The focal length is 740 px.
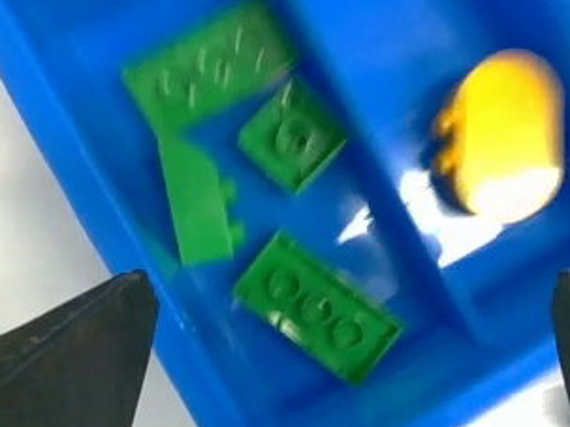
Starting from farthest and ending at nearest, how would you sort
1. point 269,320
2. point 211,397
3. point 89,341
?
1. point 269,320
2. point 211,397
3. point 89,341

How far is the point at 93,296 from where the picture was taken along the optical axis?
0.440 ft

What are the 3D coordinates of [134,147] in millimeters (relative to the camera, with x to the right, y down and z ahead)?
(-58, -26, 297)

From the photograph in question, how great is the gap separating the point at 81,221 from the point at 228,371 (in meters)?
0.070

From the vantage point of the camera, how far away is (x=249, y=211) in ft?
0.998

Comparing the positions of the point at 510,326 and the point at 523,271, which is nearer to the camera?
the point at 510,326

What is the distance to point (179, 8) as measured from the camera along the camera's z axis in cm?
30.1

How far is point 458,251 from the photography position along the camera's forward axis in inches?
12.12

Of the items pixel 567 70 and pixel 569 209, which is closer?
pixel 567 70

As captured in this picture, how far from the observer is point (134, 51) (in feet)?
0.989

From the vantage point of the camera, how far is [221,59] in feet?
0.960

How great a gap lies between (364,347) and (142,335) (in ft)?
0.528

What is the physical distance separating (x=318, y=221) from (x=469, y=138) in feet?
0.232

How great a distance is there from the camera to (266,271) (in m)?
0.297

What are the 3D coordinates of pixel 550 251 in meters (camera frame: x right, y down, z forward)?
(0.114, 0.016, 0.306)

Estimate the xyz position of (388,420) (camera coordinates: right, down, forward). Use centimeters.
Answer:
(3.4, 6.7, 23.9)

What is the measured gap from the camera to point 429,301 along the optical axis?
29.6cm

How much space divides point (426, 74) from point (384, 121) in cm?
2.7

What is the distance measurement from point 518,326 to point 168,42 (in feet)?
0.570

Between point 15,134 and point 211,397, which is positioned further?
point 15,134

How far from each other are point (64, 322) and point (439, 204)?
0.214 meters

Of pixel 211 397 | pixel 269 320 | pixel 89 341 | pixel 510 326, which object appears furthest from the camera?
pixel 269 320

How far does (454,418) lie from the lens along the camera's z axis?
0.228 meters
